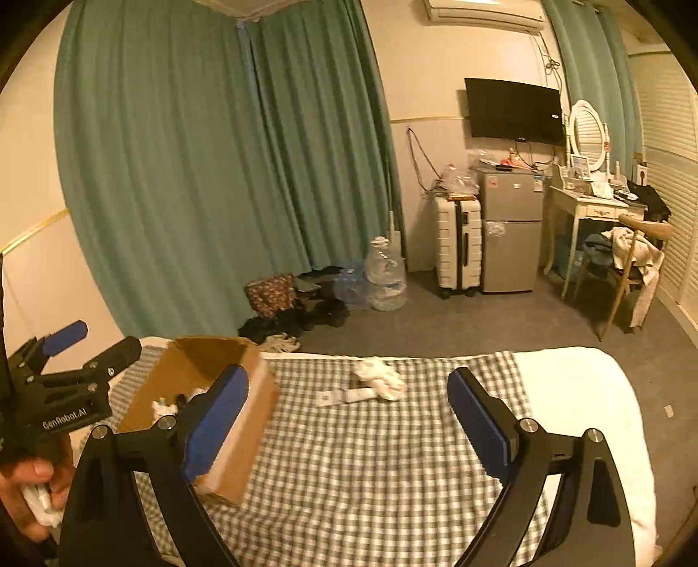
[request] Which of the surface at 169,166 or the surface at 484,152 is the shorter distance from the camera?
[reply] surface at 169,166
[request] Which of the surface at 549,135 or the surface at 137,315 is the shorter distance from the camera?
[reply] surface at 137,315
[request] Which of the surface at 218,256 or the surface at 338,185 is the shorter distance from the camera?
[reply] surface at 218,256
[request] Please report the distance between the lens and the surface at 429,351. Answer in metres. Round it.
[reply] 1.3
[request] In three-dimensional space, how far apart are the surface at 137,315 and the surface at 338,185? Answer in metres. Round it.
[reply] 1.5
